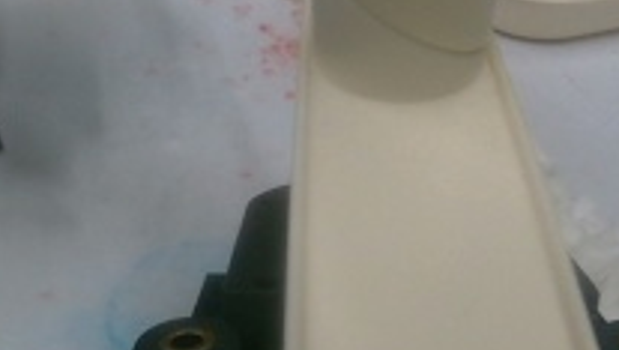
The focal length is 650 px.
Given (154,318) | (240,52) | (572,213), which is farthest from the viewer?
(240,52)

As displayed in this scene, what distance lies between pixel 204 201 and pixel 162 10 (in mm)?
126

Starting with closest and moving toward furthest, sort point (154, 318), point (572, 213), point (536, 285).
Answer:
point (536, 285) < point (154, 318) < point (572, 213)

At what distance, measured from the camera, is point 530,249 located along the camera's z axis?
8.1 cm

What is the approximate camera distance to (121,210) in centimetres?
20.5

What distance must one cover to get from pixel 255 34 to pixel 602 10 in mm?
141

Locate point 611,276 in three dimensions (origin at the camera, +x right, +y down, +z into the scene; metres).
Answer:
(0.084, 0.028, 0.177)

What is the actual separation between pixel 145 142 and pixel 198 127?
0.77 inches

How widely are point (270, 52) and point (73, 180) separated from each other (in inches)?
3.79

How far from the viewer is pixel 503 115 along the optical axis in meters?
0.100

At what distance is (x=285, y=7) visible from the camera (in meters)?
0.296

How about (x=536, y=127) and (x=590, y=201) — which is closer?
(x=590, y=201)

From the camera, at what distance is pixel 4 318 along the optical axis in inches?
6.92

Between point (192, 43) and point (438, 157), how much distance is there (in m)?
0.201

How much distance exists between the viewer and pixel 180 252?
0.626ft

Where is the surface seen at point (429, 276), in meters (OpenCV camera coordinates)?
(0.015, 0.013, 0.079)

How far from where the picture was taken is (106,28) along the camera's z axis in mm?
287

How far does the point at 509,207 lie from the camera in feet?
0.282

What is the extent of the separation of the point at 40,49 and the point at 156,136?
8.2 cm

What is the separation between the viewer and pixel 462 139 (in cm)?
9.5

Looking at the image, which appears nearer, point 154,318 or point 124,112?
point 154,318

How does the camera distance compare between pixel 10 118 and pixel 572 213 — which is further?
pixel 10 118

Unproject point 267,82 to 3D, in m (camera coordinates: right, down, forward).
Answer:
(-0.016, -0.035, 0.253)
